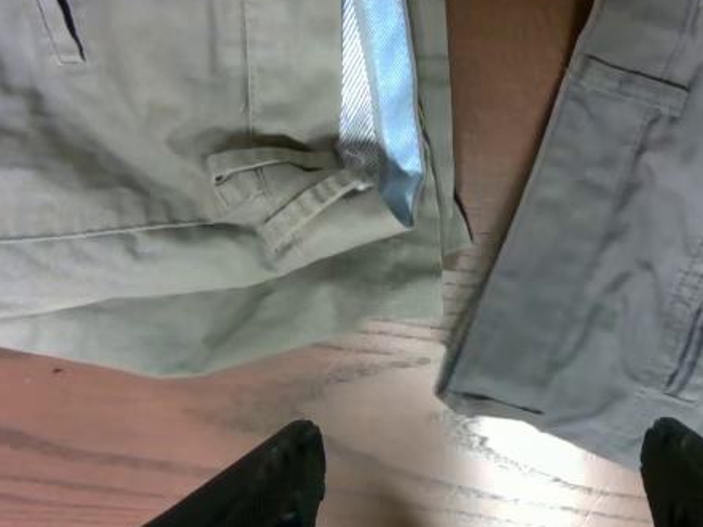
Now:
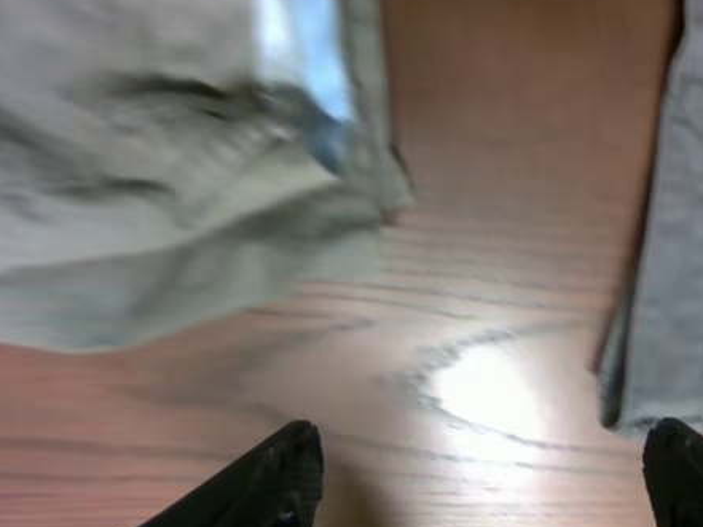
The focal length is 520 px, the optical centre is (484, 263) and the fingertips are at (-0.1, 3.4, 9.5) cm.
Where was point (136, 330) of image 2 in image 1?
[213, 359]
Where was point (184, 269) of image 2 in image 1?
[262, 305]
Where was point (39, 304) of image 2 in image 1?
[132, 332]
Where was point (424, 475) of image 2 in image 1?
[472, 513]
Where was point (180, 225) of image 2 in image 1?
[265, 266]
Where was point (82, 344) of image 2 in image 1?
[164, 370]
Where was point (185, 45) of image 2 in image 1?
[278, 104]
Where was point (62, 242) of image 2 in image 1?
[161, 279]
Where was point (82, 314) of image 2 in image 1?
[167, 342]
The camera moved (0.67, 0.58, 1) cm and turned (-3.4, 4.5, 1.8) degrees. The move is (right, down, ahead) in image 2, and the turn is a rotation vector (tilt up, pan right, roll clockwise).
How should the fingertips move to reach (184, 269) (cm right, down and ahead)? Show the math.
Same point in image 1: (262, 305)
Lens distortion: small
Corrected for the turn = (262, 305) rotated by (3.4, -4.5, -1.8) degrees = (214, 283)
Disparity in x = 214 - 184 = 30 px
Pixels from centre = 214 - 484 = -270 px
Depth = (focal length × move right - pixels from centre × move ahead) / disparity = (520 × 0.67 - (-270) × 1) / 30 = (348.4 - (-270)) / 30 = 618.4 / 30 = 20.6 cm
Right of the camera = (x - centre x) × depth / focal length = (184 - 484) × 20.6 / 520 = -11.9 cm
Down from the camera = (y - centre y) × depth / focal length = (269 - 263) × 20.6 / 520 = 0.2 cm
From the fingertips = (right, down, depth) - fingertips = (-11.9, 0.2, 20.6) - (-0.1, 3.4, 9.5) = (-11.8, -3.2, 11.1) cm
If I closed now, would that point be between the fingertips? no
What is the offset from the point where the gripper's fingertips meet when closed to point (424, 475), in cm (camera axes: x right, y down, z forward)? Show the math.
Same point in image 1: (472, 513)
Lens distortion: small
Corrected for the turn = (472, 513) rotated by (3.4, -4.5, -1.8) degrees = (439, 478)
Disparity in x = 439 - 424 = 15 px
Pixels from centre = 439 - 484 = -45 px
Depth = (focal length × move right - pixels from centre × move ahead) / disparity = (520 × 0.67 - (-45) × 1) / 15 = (348.4 - (-45)) / 15 = 393.4 / 15 = 26.2 cm
Right of the camera = (x - centre x) × depth / focal length = (424 - 484) × 26.2 / 520 = -3.0 cm
Down from the camera = (y - centre y) × depth / focal length = (475 - 263) × 26.2 / 520 = 10.7 cm
From the fingertips = (right, down, depth) - fingertips = (-3.0, 10.7, 26.2) - (-0.1, 3.4, 9.5) = (-2.9, 7.3, 16.7) cm
If I closed now, would that point be between the fingertips? no
